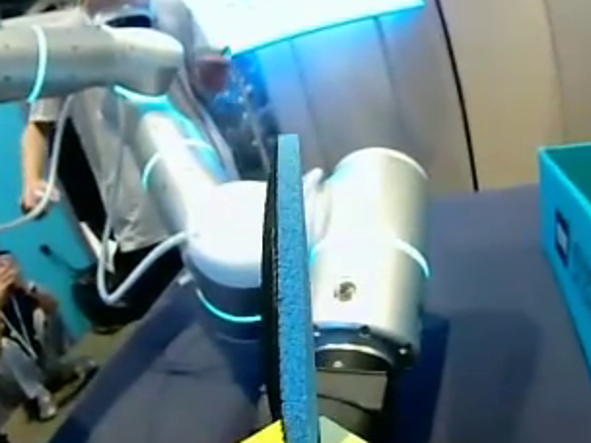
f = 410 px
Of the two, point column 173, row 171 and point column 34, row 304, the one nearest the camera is point column 173, row 171.
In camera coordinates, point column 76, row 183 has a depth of 2.5 meters.
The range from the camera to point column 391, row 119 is 1.8 meters.
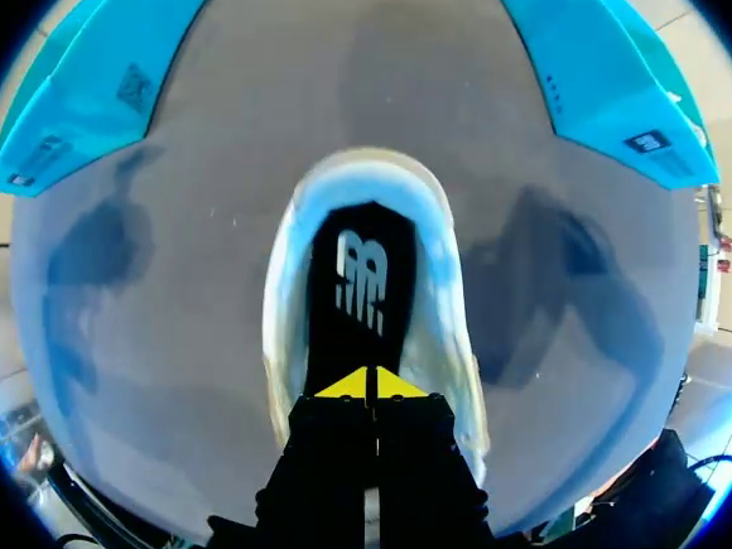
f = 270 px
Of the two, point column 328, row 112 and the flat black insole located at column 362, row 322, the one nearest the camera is the flat black insole located at column 362, row 322.
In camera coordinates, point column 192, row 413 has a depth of 0.2 meters.
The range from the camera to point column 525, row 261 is 0.2 meters.
